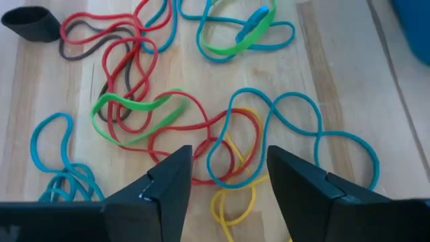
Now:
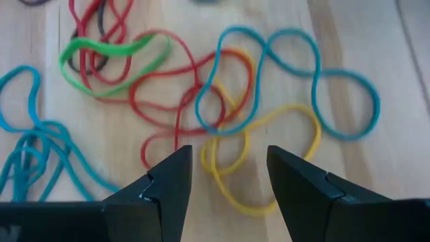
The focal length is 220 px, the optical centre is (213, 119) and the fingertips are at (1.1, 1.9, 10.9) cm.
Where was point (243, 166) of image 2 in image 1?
[248, 218]
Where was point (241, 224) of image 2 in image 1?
out of view
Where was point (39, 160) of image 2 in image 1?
[66, 200]
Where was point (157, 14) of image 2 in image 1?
[177, 72]
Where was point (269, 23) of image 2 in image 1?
[275, 86]
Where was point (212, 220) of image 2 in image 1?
out of view
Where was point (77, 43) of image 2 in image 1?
[107, 97]
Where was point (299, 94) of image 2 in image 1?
[302, 153]
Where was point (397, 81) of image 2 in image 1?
[395, 145]
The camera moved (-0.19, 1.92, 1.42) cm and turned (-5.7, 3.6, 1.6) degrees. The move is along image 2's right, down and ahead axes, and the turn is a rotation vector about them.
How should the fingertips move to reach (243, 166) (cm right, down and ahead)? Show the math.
Match in image 1: (248, 218)
Lens distortion: small
Corrected for the turn = (248, 218) rotated by (5.7, -3.6, -1.6) degrees = (235, 191)
Shift in y = 191 - 166 = 25 px
Pixels from centre = 191 - 119 = 72 px
Depth = (focal length × move down - pixels from centre × move ahead) / shift = (220 × 1.92 - 72 × 1.42) / 25 = (422.4 - 102.24) / 25 = 320.16 / 25 = 12.8 cm
Right of the camera = (x - centre x) × depth / focal length = (243 - 213) × 12.8 / 220 = 1.7 cm
Down from the camera = (y - centre y) × depth / focal length = (166 - 119) × 12.8 / 220 = 2.7 cm
From the fingertips = (right, down, depth) - fingertips = (1.7, 2.7, 12.8) - (1.1, 1.9, 10.9) = (0.6, 0.8, 1.9) cm
If I closed now, would that point be between the fingertips? maybe
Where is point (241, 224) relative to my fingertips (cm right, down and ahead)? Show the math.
Match in image 1: out of view, so can't triangulate
Depth ≈ 11.5 cm
Right of the camera = (x - centre x) × depth / focal length = (241 - 213) × 11.5 / 220 = 1.5 cm
Down from the camera = (y - centre y) × depth / focal length = (224 - 119) × 11.5 / 220 = 5.5 cm
From the fingertips = (right, down, depth) - fingertips = (1.5, 5.5, 11.5) - (1.1, 1.9, 10.9) = (0.4, 3.6, 0.6) cm
If I closed now, would that point be between the fingertips? no
